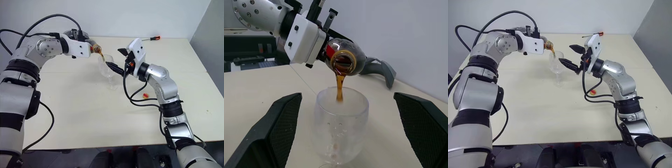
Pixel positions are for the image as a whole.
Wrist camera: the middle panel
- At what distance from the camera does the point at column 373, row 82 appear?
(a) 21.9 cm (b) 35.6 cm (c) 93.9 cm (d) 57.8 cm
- d
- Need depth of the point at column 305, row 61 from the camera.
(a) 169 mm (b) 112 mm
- a
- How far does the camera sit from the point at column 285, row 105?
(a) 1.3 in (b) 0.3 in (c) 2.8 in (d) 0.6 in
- c
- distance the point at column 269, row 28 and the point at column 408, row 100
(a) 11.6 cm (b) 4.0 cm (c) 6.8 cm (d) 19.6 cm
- d
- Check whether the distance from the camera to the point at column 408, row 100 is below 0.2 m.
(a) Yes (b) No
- a
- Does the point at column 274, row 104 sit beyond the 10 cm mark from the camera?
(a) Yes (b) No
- b
